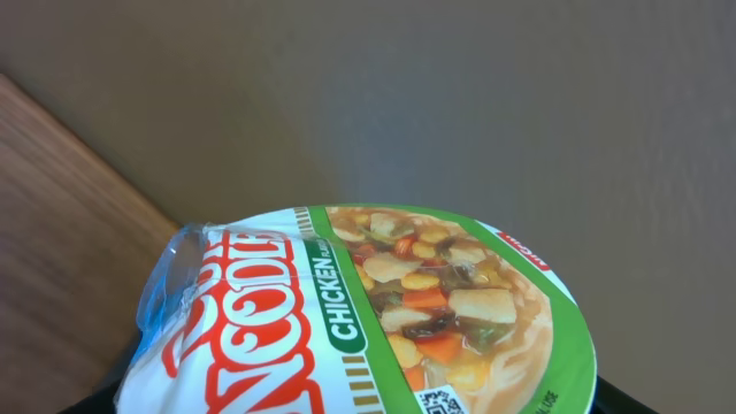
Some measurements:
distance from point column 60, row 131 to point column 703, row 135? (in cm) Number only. 34.5
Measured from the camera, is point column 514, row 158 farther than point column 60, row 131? No
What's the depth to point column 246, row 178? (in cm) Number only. 23.0
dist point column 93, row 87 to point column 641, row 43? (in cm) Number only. 27.3
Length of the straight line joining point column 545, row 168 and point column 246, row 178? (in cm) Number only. 16.9
